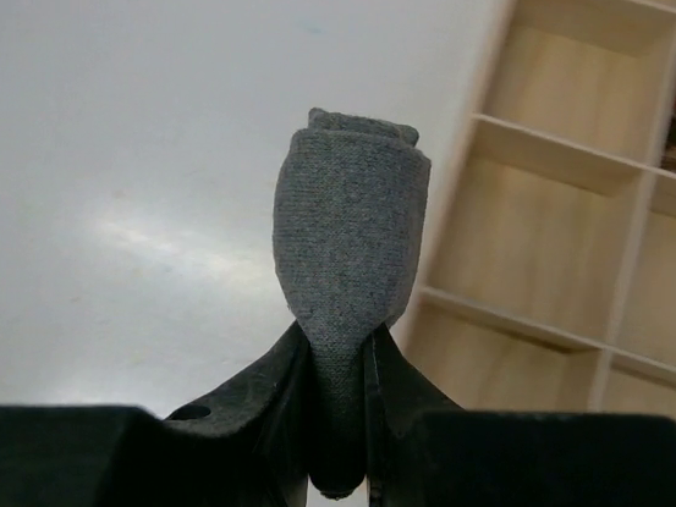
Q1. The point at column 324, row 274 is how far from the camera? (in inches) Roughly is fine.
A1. I'd estimate 5 inches.

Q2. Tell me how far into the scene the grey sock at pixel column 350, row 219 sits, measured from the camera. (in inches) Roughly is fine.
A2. The camera is 5 inches from the grey sock at pixel column 350, row 219.

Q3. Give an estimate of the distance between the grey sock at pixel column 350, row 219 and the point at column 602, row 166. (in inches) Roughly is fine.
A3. I'd say 9 inches.

